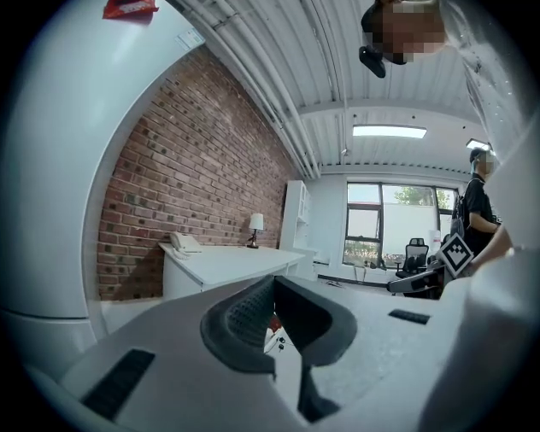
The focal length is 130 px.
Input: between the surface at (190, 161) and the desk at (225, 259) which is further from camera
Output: The surface at (190, 161) is further away.
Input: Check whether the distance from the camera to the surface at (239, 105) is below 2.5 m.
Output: yes
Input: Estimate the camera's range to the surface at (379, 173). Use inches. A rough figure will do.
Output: The depth is 103 in.
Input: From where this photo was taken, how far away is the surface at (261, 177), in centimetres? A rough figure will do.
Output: I'd estimate 166 cm.
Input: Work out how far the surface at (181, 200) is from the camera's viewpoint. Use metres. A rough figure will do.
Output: 0.80 m.
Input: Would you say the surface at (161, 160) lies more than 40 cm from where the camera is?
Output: yes
